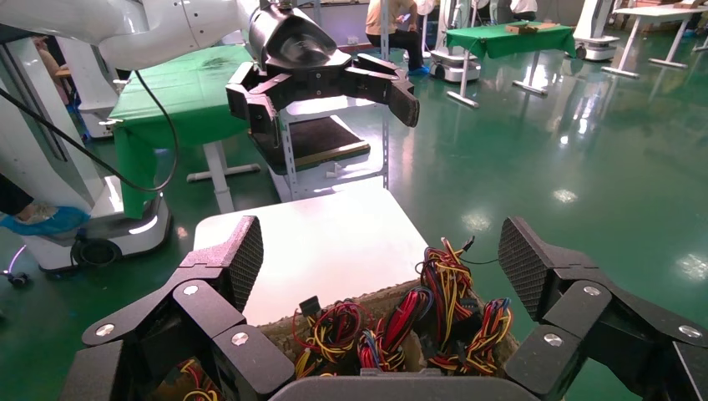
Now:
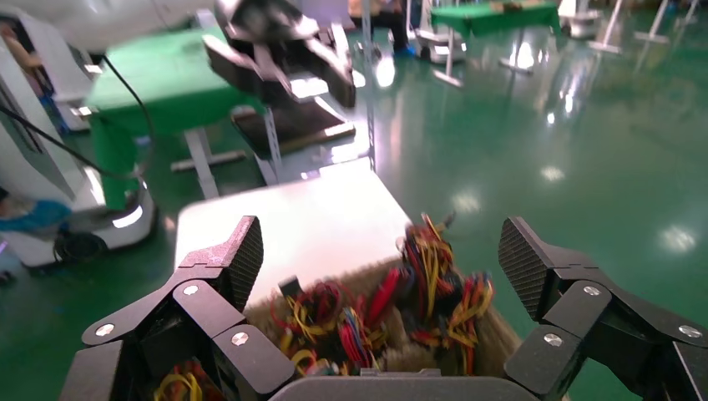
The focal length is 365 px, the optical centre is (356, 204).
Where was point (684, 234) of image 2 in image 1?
[699, 262]
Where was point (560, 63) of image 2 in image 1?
[575, 85]
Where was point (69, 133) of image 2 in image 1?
[91, 140]
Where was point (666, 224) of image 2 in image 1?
[681, 251]
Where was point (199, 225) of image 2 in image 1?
[212, 235]
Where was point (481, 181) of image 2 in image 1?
[493, 201]
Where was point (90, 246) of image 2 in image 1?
[106, 253]
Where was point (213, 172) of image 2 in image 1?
[229, 184]
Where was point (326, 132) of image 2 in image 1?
[340, 149]
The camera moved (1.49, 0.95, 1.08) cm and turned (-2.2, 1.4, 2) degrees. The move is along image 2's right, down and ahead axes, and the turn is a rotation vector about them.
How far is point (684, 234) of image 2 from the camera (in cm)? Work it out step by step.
Same point in image 1: (699, 262)
Lens distortion: small
Without the rotation = (699, 262) rotated by (2.2, -1.4, -2) degrees = (683, 235)
Shift in x = 683 − 684 = -1 px, too small to triangulate
Estimated depth ≈ 177.0 cm
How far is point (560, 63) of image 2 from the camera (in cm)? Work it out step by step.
Same point in image 1: (575, 85)
Lens distortion: small
Without the rotation = (575, 85) rotated by (2.2, -1.4, -2) degrees = (561, 64)
Shift in x = 561 − 560 = 1 px, too small to triangulate
Estimated depth ≈ 410.7 cm
